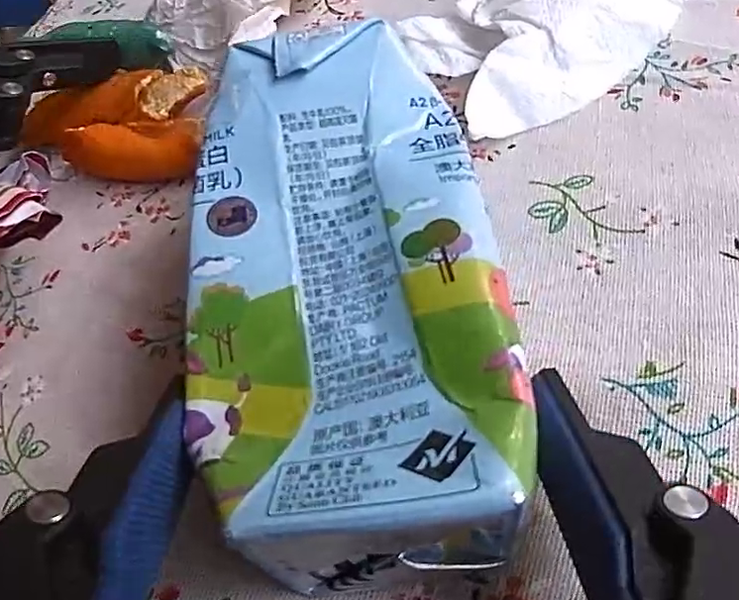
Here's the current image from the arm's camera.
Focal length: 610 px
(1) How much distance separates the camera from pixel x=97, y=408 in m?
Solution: Around 0.152 m.
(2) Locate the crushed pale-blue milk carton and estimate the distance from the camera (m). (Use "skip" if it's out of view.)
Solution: x=347, y=285, 0.108 m
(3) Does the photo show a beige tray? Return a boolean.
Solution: False
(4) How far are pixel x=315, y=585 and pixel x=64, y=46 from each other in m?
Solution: Looks like 0.188 m.
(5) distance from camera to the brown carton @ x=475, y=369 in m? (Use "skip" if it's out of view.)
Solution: skip
